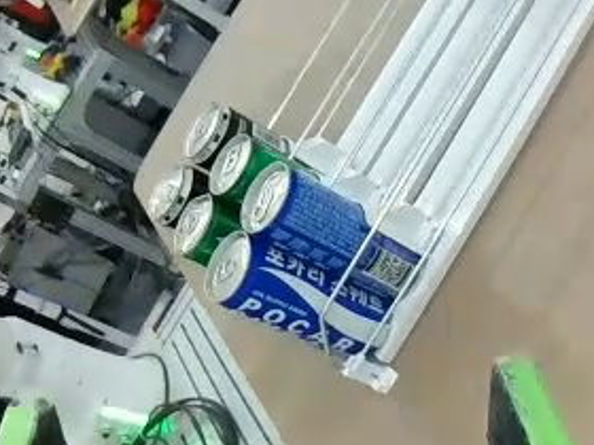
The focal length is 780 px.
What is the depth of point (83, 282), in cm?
345.8
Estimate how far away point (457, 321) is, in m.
0.53
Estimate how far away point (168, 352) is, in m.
1.14
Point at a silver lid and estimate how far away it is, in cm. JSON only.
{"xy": [230, 265], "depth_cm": 51.1}
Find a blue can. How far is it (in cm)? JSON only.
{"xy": [291, 210], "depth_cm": 49.6}
